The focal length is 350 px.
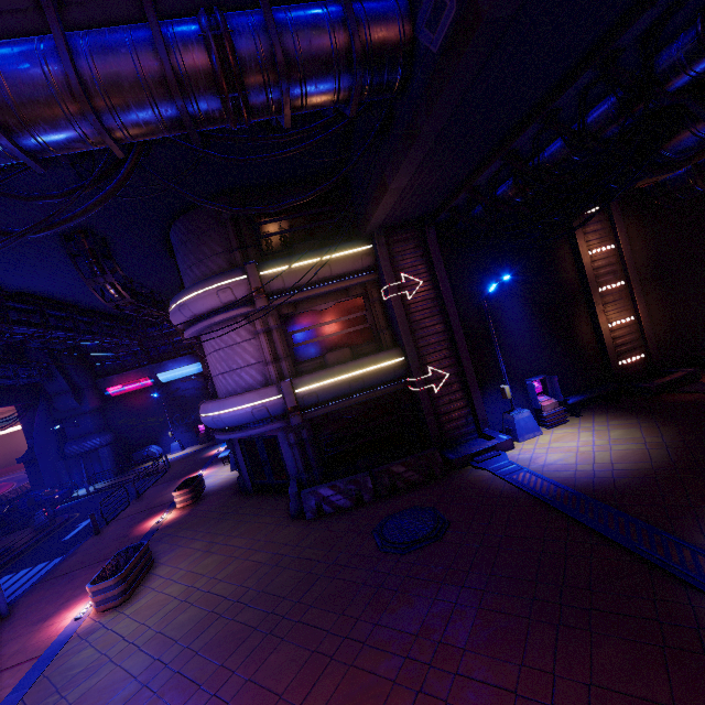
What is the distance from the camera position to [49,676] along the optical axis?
26.5 ft

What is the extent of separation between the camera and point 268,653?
22.7ft

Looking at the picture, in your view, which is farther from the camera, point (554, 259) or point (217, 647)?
point (554, 259)

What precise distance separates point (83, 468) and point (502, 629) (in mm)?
35494

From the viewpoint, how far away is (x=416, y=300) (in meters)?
14.2

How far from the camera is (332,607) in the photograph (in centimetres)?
765

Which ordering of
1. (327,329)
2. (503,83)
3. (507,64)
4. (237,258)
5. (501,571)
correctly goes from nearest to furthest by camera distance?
(507,64) < (503,83) < (501,571) < (237,258) < (327,329)

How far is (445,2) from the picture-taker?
584 centimetres

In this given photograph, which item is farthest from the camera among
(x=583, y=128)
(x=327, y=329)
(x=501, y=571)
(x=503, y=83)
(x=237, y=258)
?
(x=327, y=329)

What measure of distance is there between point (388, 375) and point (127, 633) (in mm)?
10791

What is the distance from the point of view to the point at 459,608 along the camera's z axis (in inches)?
262

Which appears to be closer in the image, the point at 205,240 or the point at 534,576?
the point at 534,576

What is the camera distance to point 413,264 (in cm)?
1423

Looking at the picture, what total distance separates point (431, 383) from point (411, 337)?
2062 mm

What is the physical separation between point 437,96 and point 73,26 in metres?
6.81

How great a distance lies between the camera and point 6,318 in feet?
47.9

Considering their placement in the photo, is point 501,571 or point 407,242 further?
point 407,242

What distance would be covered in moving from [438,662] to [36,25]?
510 inches

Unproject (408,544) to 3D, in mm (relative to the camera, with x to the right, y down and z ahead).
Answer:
(1409, 4869, 8930)

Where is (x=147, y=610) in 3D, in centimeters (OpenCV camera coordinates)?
(-555, 698, 952)

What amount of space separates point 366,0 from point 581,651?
11.9 m

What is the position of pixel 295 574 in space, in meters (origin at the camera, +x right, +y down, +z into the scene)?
(-1.48, 5.80, 9.20)

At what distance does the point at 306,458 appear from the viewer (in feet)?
47.3
